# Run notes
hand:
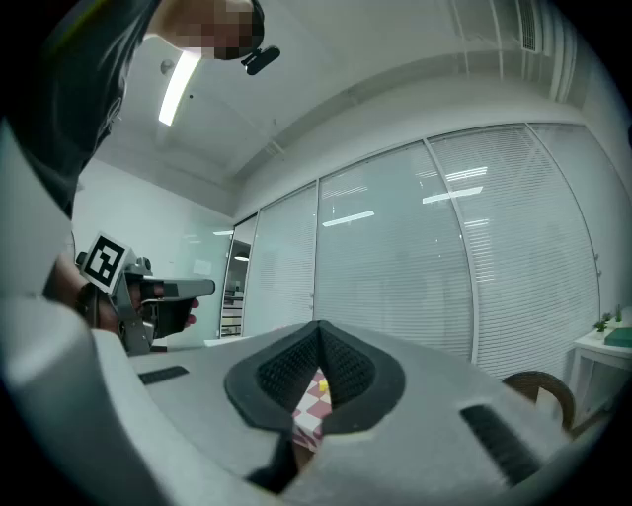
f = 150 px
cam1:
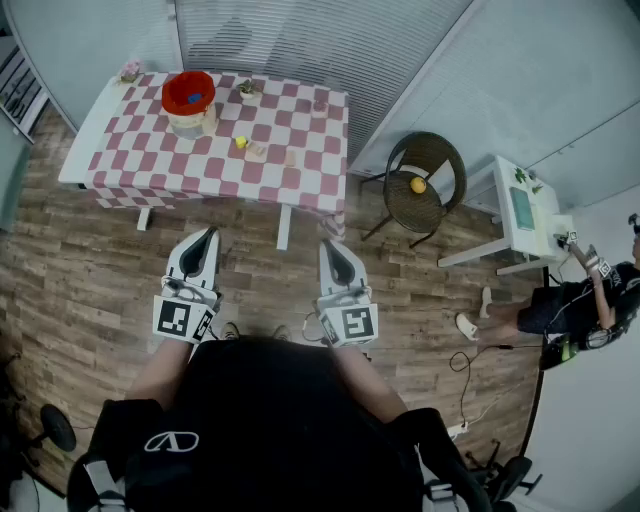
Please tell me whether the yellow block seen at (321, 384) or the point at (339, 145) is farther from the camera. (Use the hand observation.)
the point at (339, 145)
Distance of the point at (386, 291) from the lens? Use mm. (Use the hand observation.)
879 millimetres
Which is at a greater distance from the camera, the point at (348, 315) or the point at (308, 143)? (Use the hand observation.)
the point at (308, 143)
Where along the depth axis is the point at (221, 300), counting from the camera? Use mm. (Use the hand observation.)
2258 millimetres
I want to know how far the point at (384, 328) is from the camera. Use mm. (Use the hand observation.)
820 millimetres
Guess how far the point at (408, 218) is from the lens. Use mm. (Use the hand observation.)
901 millimetres
